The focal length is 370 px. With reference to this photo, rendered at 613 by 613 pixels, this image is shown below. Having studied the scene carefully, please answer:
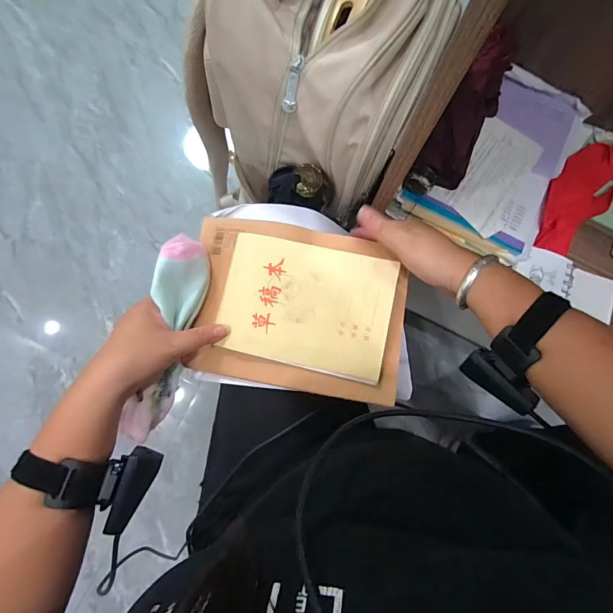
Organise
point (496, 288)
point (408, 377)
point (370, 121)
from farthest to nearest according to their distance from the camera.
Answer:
point (408, 377) → point (370, 121) → point (496, 288)

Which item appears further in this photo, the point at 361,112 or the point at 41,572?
the point at 361,112

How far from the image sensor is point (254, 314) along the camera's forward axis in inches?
15.66

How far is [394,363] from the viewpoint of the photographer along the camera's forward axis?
39.8cm

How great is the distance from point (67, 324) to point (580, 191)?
1.09 m

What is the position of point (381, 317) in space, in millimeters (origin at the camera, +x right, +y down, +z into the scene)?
(81, 12, 394)

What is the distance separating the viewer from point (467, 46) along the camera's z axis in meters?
0.21

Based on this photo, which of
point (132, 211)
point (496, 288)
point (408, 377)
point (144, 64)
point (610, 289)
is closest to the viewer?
point (496, 288)

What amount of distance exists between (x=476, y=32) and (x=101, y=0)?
1.32 m

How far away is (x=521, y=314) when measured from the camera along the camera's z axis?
30.6 cm

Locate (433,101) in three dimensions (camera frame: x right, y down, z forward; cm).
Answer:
(9.1, -14.7, 26.2)

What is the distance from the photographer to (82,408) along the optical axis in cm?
31.6

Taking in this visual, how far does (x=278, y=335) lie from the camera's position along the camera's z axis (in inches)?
15.56

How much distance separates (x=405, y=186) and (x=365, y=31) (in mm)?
224

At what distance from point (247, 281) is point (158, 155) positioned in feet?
2.57

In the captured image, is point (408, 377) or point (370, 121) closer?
point (370, 121)

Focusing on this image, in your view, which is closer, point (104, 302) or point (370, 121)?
point (370, 121)

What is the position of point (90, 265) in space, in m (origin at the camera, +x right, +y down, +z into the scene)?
(-0.555, -0.106, 0.941)

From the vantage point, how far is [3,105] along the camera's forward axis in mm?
1017

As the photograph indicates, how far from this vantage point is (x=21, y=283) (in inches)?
36.62

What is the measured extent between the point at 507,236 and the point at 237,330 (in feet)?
1.29

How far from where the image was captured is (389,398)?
39.0 centimetres

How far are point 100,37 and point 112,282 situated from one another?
719 mm
